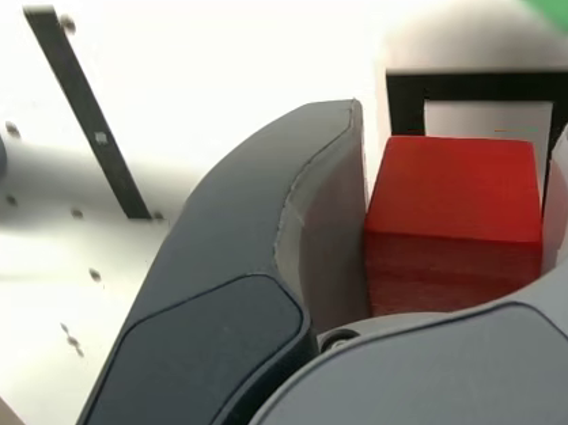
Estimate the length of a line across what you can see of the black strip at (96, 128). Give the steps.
Physical size ~ 14.7 cm
Endpoints: (37, 7), (141, 219)
Apparent size = sqrt((141 - 37)**2 + (219 - 7)**2) = 236 px
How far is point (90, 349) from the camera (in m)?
0.483
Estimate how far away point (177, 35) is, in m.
0.269
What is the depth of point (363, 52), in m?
0.255
